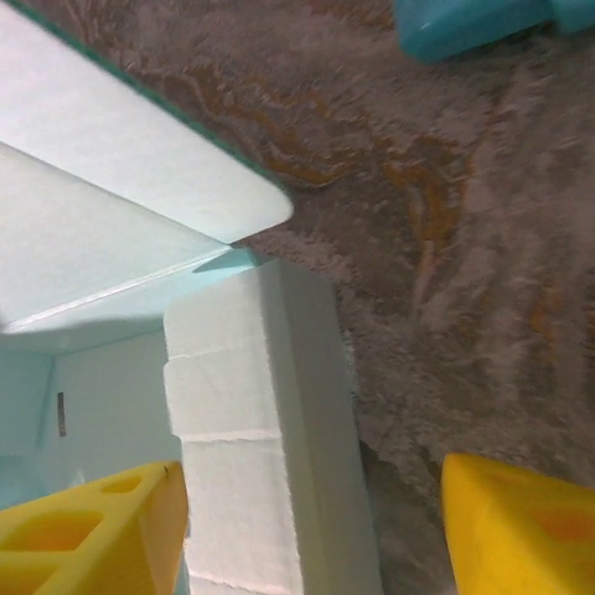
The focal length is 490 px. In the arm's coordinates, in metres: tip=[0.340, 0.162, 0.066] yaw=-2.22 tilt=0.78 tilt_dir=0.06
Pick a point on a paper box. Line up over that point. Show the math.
Paper box: pixel (76, 216)
Spot straight below the gripper: (408, 442)
Gap right in the picture ≈ -0.036 m
Gap up in the picture ≈ 0.052 m
Picture right, in the arm's axes = (cos(yaw), sin(yaw)) = (cos(-2.22), sin(-2.22)) = (-0.605, -0.797)
Picture up, in the arm's axes = (-sin(yaw), cos(yaw)) = (0.797, -0.605)
Move = gap right × picture right + gap up × picture up = -0.036 × (-0.605, -0.797) + 0.052 × (0.797, -0.605) = (0.063, -0.003) m
Target = tip + move = (0.340, 0.162) + (0.063, -0.003) = (0.403, 0.159) m
Length of the move = √(0.063² + (-0.003)²) = 0.063 m
Already lined up (within 0.02 m)? 0.063 ≥ 0.02, so no
